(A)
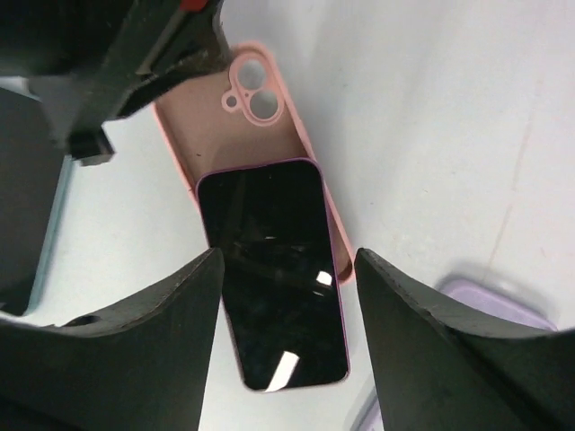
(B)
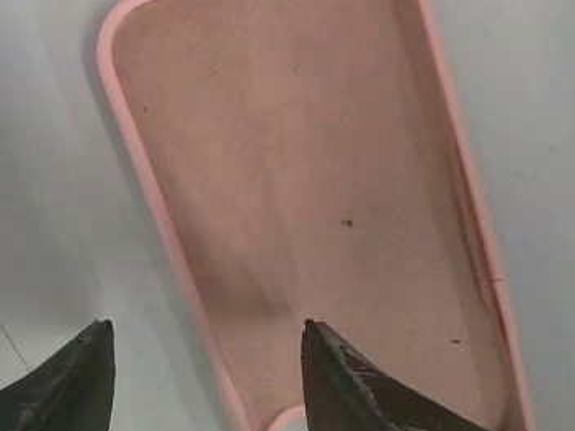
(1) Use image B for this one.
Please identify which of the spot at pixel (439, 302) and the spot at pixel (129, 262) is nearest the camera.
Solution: spot at pixel (129, 262)
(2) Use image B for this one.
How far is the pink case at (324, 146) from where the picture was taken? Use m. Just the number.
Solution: 0.158
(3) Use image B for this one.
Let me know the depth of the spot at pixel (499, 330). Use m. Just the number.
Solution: 0.179
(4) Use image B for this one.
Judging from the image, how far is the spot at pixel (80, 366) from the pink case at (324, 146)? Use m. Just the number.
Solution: 0.080
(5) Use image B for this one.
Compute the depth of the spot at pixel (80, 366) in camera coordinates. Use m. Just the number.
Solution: 0.109
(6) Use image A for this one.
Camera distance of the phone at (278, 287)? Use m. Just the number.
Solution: 0.210
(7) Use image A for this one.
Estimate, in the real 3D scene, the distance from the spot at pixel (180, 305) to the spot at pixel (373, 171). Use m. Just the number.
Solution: 0.150
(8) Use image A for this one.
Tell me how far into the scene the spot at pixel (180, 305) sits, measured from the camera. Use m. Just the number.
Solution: 0.094
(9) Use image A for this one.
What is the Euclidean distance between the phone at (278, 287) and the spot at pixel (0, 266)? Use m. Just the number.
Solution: 0.189
